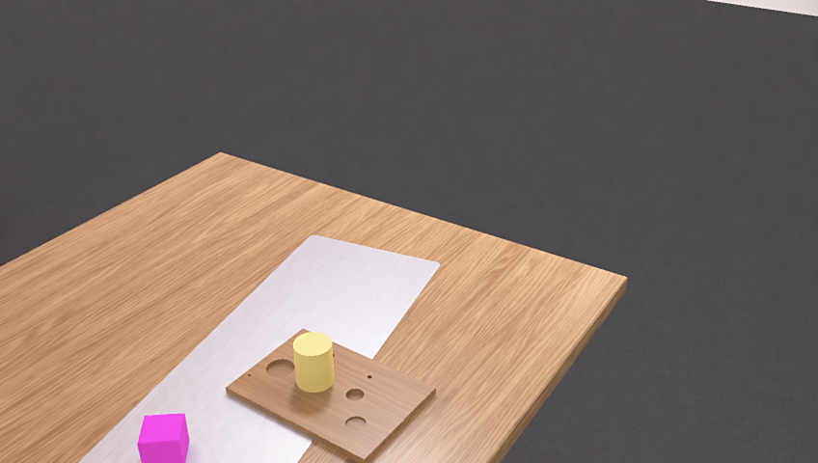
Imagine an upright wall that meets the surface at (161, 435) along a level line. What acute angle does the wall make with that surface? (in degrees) ~90°.
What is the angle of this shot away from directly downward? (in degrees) ~59°.
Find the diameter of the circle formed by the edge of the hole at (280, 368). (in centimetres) ~3 centimeters.
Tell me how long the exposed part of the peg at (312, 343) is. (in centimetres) ~5 centimeters.
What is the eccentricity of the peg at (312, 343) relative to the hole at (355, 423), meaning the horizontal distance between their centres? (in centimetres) ~9 centimeters.
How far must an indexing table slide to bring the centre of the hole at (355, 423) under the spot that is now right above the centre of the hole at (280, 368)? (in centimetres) ~14 centimeters.
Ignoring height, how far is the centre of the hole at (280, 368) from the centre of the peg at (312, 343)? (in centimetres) ~5 centimeters.
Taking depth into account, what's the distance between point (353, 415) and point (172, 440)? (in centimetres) ~20 centimeters.
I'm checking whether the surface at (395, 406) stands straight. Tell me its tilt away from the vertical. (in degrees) ~90°.
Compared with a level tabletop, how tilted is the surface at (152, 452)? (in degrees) ~90°.
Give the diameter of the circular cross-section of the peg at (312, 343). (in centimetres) ~5 centimeters.
